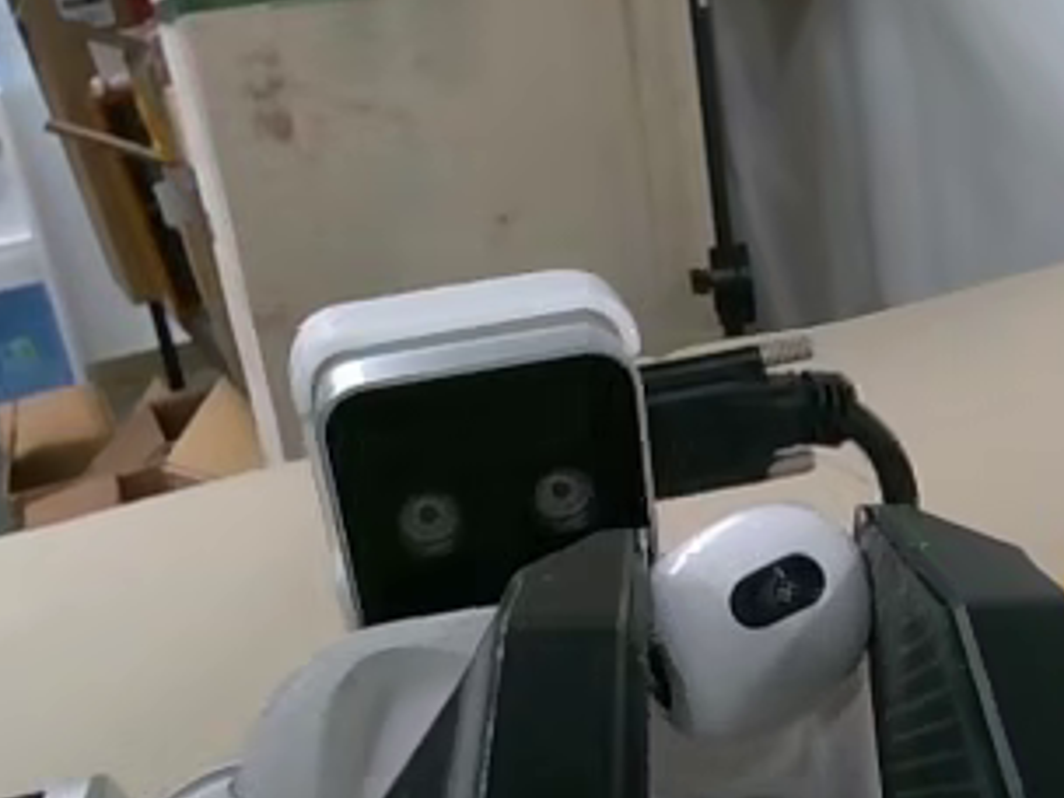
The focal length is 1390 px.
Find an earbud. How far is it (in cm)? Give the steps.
Location: (764, 600)
Opposite edges: (757, 509), (766, 730)
Apparent size = sqrt((766 - 757)**2 + (730 - 509)**2) = 221 px
True size ~ 1.6 cm
Distance = focal length * true size / apparent size = 1390 * 1.6 / 221 = 10.1 cm
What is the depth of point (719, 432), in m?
0.202
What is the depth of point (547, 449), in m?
0.183
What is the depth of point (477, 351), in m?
0.178
